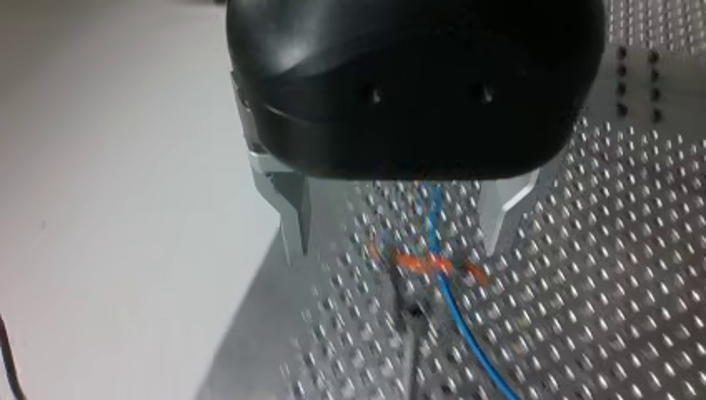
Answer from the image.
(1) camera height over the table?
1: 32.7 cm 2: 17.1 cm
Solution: 1: 32.7 cm
